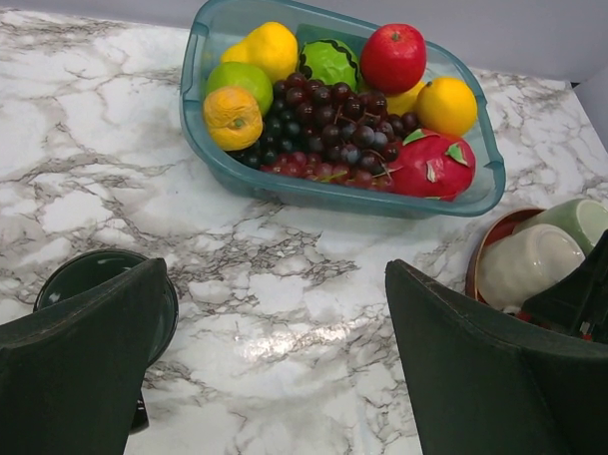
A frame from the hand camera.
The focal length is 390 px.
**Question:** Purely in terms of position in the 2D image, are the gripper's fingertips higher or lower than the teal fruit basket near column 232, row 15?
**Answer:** lower

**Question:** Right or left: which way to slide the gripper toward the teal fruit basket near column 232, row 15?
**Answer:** left

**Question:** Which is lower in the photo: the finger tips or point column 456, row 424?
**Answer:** point column 456, row 424

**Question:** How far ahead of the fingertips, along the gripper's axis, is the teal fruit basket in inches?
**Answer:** 14.8 inches

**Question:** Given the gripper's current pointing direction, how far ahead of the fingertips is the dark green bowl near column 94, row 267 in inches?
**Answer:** 2.6 inches

